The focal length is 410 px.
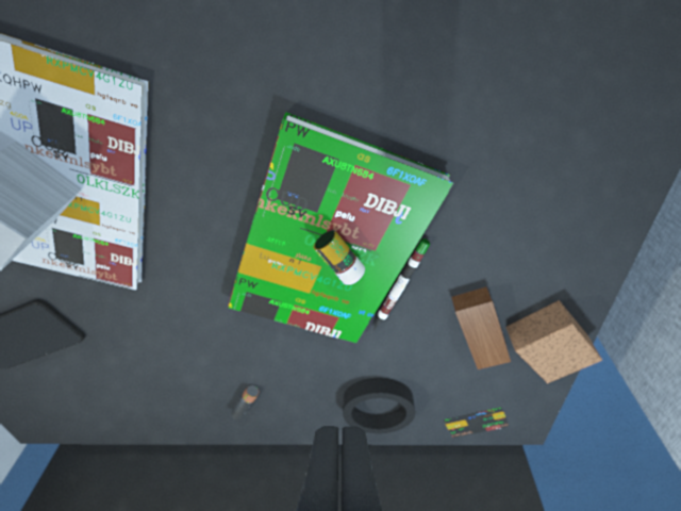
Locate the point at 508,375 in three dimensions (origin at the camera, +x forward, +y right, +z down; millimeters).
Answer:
(542, 222, 159)

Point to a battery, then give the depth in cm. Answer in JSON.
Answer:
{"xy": [338, 257], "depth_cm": 37.7}

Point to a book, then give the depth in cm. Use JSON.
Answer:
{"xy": [345, 202], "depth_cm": 37.1}

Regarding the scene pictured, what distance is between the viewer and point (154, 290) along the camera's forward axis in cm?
46.5

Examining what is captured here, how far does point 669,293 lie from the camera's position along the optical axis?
2.075ft

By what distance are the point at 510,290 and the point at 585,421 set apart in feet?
5.857

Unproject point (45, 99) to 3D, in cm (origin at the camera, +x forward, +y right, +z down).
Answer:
(32.4, -23.4, -12.3)

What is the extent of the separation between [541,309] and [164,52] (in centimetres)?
45.1

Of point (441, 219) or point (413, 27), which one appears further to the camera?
point (441, 219)

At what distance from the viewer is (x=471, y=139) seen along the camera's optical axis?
34.9 centimetres

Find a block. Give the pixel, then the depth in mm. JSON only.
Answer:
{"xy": [28, 199], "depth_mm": 326}

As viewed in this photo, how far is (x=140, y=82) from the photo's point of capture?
0.325 metres

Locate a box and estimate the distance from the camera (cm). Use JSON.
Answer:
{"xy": [552, 343], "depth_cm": 44.8}

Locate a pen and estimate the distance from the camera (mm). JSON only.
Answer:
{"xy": [402, 280], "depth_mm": 434}

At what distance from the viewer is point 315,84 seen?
0.325 metres

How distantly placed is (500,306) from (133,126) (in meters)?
0.410

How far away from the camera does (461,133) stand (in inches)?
13.63

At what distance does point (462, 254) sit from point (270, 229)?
0.197m

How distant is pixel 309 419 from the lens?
2.031 feet

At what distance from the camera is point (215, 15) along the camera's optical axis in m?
0.298

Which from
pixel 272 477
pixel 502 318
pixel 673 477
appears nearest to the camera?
pixel 502 318

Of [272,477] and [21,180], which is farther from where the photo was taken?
[272,477]
